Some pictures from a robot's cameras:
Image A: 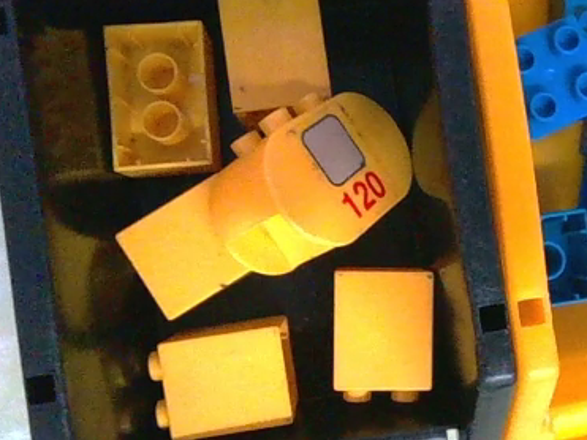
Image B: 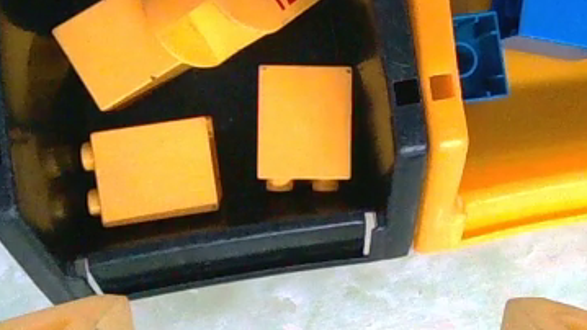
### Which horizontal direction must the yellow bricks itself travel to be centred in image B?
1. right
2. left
1. right

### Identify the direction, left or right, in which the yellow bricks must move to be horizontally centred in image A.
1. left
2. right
1. left

